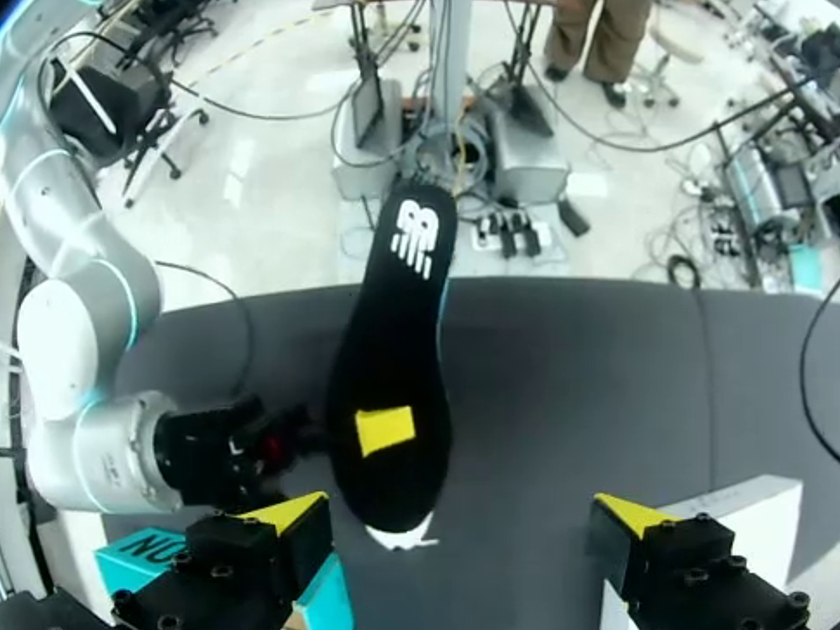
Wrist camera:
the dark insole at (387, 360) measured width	6.9 centimetres
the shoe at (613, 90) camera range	144.5 centimetres
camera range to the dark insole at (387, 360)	23.9 centimetres
